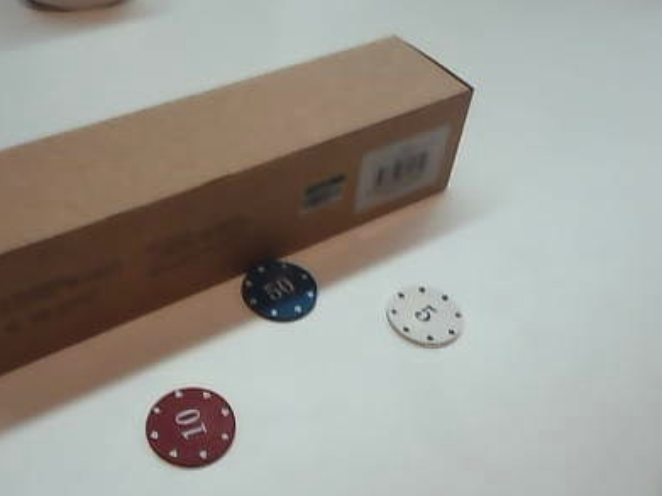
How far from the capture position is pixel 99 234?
31.9 centimetres

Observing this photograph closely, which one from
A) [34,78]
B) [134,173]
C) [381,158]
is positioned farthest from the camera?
[34,78]

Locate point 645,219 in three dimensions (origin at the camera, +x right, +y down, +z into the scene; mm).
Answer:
(184, -16, 467)

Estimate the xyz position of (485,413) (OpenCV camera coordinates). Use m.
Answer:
(0.070, 0.076, 0.352)

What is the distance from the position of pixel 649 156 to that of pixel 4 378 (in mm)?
408

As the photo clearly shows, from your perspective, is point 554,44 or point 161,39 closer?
point 161,39

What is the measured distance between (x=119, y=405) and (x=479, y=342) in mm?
175

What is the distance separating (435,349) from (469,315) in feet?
0.101

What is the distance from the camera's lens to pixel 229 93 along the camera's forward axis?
0.391 meters

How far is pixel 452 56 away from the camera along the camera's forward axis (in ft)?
1.880

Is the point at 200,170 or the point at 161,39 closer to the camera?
the point at 200,170

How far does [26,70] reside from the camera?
0.499 meters

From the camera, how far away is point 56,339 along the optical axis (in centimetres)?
34.0

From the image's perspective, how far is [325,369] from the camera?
1.174 feet

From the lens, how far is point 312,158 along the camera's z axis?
37.3 centimetres

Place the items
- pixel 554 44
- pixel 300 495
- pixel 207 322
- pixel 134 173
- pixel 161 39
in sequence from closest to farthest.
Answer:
pixel 300 495
pixel 134 173
pixel 207 322
pixel 161 39
pixel 554 44

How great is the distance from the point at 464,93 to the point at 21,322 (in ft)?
0.829

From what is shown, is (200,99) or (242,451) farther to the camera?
(200,99)

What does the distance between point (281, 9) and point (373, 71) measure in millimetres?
203

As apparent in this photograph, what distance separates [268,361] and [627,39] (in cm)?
42.4

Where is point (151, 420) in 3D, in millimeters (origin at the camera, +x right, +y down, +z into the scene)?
(-77, 75, 325)

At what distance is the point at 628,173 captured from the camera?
0.497 m

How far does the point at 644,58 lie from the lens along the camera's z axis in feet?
1.978
